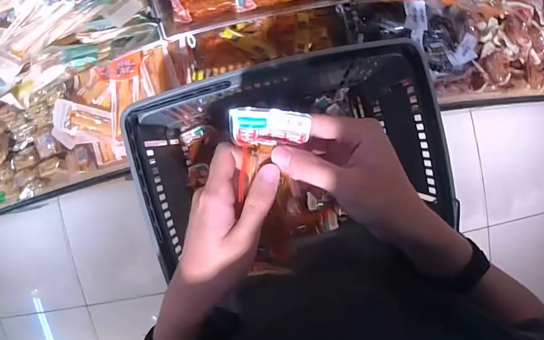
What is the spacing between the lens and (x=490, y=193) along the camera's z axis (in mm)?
1476

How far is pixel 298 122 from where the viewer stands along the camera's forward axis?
29.9 centimetres

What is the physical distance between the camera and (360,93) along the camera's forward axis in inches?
30.85

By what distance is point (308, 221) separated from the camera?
26.90 inches

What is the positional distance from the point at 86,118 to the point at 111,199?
2.146ft

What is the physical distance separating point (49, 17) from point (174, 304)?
470mm

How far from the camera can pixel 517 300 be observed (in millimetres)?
316

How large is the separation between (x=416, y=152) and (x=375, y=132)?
14.53 inches

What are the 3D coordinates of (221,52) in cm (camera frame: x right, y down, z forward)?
(-9.2, -22.7, 69.4)

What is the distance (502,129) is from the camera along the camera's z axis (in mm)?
1484

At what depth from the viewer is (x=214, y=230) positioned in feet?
0.964

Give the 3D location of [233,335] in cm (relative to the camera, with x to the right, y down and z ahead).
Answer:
(-3.8, 16.6, 35.2)

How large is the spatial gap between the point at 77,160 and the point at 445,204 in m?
0.767

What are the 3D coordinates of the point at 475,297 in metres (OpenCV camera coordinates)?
(0.201, 0.113, 0.310)

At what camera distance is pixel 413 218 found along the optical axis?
291 millimetres

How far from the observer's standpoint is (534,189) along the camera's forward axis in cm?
148.1
